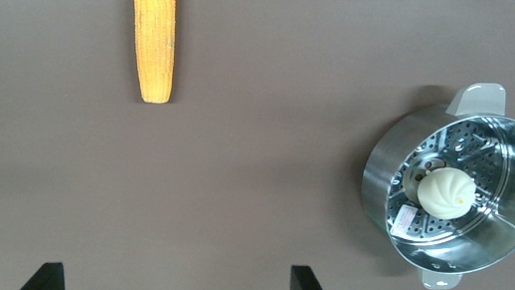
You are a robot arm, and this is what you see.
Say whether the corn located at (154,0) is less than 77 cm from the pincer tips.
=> yes
